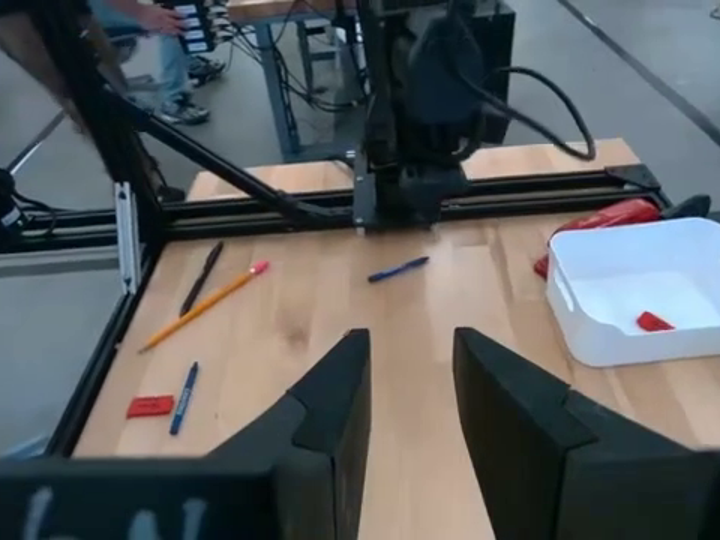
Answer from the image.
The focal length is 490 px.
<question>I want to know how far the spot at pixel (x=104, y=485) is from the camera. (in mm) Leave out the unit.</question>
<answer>35</answer>
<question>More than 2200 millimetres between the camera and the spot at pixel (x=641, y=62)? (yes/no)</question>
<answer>Yes.</answer>
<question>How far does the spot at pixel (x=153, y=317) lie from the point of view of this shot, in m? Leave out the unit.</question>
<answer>0.636</answer>
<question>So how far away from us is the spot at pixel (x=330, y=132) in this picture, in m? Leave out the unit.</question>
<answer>2.502</answer>
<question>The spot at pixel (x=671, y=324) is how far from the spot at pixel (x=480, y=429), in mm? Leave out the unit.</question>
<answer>550</answer>
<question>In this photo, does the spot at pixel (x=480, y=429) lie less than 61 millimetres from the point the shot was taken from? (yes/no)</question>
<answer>No.</answer>
